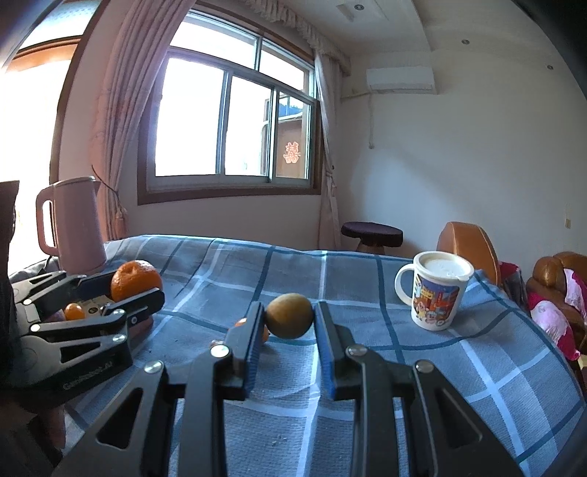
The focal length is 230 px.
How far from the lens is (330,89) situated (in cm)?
195.4

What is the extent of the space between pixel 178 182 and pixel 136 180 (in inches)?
12.40

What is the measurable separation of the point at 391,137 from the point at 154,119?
2.266m

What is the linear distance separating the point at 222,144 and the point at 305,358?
159.4 cm

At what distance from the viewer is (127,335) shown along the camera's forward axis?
9.6 cm

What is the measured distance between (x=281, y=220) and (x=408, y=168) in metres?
1.476

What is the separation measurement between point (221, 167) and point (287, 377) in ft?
5.146

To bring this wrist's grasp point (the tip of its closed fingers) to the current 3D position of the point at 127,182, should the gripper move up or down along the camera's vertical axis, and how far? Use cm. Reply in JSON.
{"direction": "up", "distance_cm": 40.9}

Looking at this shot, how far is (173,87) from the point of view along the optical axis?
3.443ft

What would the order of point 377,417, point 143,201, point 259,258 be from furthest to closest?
1. point 143,201
2. point 259,258
3. point 377,417

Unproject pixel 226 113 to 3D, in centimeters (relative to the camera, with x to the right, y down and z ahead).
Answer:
(-44.3, -102.0, 139.8)

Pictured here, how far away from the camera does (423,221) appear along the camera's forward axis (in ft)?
6.755

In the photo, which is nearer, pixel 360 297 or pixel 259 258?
pixel 360 297

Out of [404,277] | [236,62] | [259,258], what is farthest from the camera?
[236,62]

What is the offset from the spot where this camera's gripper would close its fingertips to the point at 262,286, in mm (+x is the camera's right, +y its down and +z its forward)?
(-42, 24, 249)

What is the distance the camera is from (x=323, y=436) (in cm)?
13.3

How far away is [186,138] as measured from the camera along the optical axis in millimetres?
1270

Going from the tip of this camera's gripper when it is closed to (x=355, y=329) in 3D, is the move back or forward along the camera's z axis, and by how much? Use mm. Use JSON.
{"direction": "forward", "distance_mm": 157}

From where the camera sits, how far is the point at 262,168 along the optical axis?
189.5 cm

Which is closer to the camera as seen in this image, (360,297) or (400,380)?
(400,380)

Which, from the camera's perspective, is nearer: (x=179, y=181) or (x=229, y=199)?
(x=179, y=181)

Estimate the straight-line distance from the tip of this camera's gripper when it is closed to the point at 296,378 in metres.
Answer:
0.119

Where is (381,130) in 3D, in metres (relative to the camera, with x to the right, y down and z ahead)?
(1.073, -1.367, 2.106)

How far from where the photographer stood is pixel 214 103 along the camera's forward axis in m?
1.338

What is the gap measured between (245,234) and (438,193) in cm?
195.7

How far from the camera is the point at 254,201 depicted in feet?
5.743

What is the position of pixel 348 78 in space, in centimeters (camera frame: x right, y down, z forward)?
(77.7, -216.0, 212.0)
